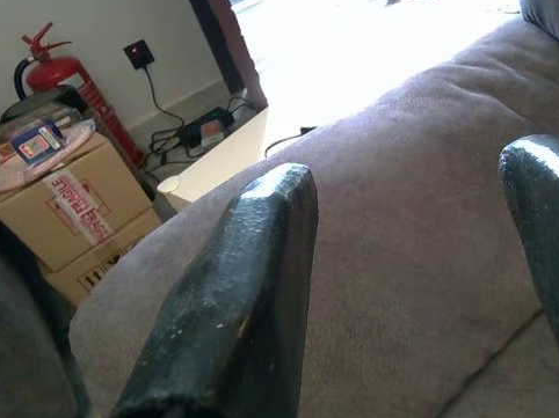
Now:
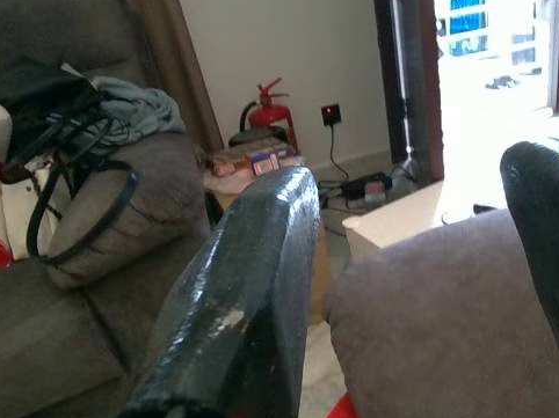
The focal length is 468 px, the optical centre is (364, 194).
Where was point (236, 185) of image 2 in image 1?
[7, 177]
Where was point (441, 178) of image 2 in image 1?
[265, 107]
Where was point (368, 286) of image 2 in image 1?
[117, 302]
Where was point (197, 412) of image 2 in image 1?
on the gripper
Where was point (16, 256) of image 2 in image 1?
out of view
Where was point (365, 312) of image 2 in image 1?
[116, 340]
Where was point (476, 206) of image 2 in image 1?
[302, 129]
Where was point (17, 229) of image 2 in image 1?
out of view
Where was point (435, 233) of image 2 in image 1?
[207, 199]
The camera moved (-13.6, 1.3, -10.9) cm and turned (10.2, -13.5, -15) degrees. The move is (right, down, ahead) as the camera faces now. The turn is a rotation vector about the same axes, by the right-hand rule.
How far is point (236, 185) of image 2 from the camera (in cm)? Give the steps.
In image 1: (7, 177)
Lens distortion: small
Corrected for the turn = (7, 177) rotated by (-10.2, 13.5, 15) degrees = (162, 190)
Shift in x = 162 - 236 = -74 px
Pixels from centre = 162 - 364 = -202 px
Depth = (focal length * move right - pixels from centre * move ahead) / shift = (468 * (-13.6) - (-202) * (-10.9)) / (-74) = (-6364.8 - 2201.8) / (-74) = -8566.6 / (-74) = 115.8 cm
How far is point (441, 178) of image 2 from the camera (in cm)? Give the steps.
In image 1: (265, 107)
Lens distortion: small
Corrected for the turn = (265, 107) rotated by (-10.2, 13.5, 15) degrees = (391, 184)
Shift in x = 391 - 441 = -50 px
Pixels from centre = 391 - 364 = 27 px
Depth = (focal length * move right - pixels from centre * move ahead) / shift = (468 * (-13.6) - 27 * (-10.9)) / (-50) = (-6364.8 - (-294.3)) / (-50) = -6070.5 / (-50) = 121.4 cm
